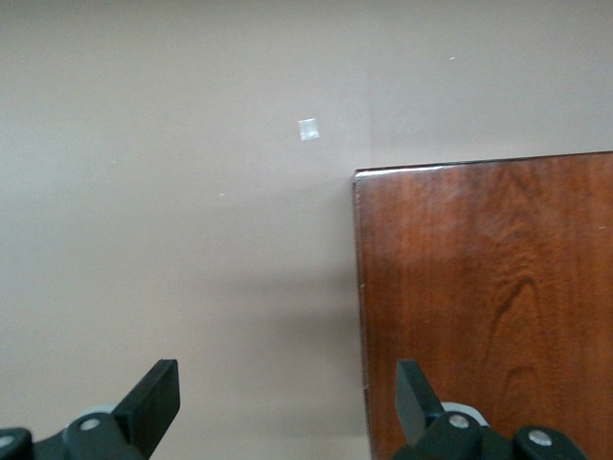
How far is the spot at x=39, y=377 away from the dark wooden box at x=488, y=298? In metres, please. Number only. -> 0.724
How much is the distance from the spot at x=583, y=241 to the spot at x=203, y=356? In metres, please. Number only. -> 0.542
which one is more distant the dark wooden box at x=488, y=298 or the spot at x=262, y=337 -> spot at x=262, y=337
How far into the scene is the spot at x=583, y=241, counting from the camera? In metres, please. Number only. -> 0.343
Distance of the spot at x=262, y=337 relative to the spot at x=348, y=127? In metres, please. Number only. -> 0.353
